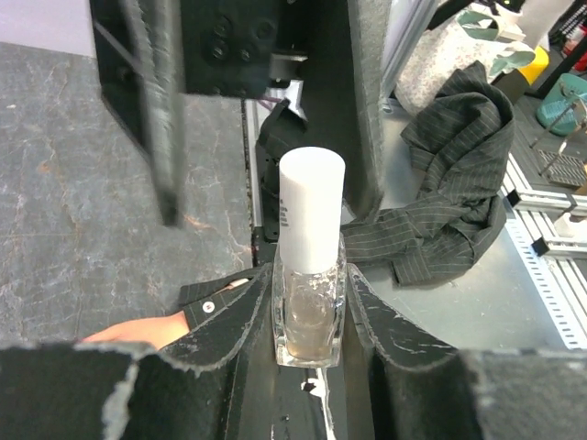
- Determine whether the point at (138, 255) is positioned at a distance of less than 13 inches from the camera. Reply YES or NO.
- NO
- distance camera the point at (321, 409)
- around 43.3 centimetres
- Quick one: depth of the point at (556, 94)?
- around 252.3 centimetres
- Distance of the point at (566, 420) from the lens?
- around 2.9 centimetres
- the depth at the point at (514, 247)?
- around 68.1 centimetres
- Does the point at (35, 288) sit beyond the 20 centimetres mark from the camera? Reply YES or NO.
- YES
